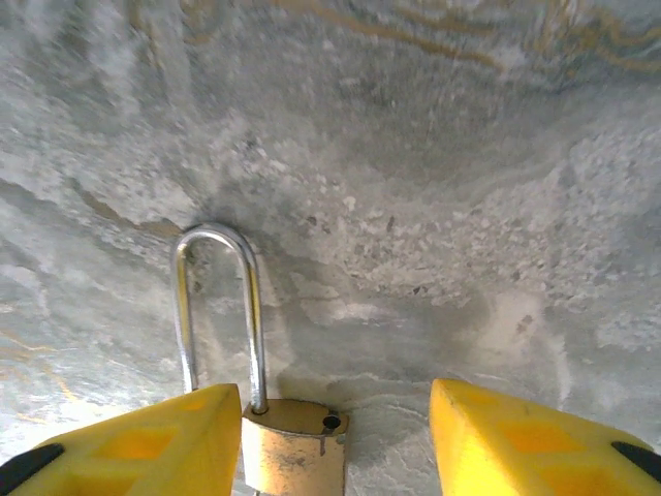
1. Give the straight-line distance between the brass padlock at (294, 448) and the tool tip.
1.0 inches
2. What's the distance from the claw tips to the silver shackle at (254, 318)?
1.2 inches
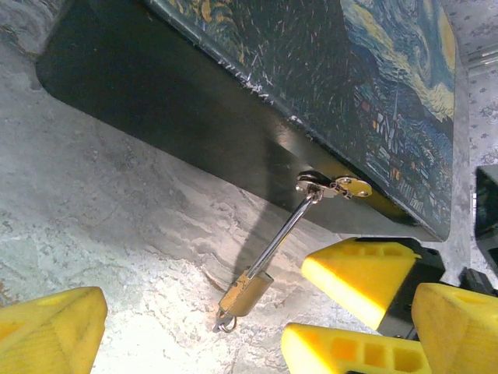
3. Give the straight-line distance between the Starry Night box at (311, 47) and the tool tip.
3.5 inches
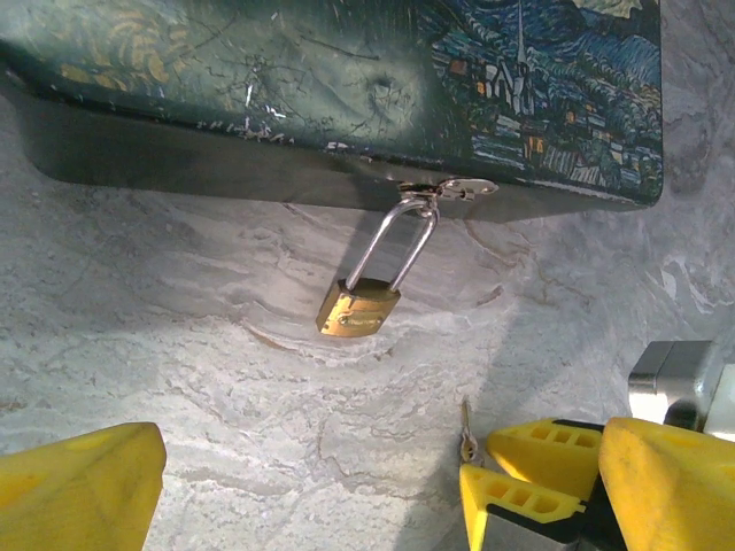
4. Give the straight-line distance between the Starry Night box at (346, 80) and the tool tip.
3.4 inches
